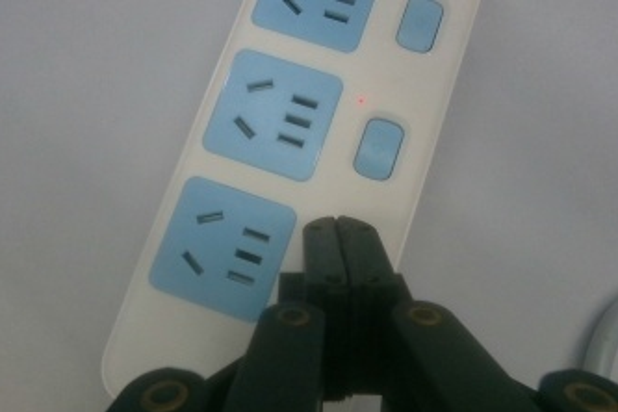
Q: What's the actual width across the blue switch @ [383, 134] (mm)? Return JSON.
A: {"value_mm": 11}
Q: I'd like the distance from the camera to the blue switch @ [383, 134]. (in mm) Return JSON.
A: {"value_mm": 118}
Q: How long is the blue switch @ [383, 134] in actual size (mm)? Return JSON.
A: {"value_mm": 17}
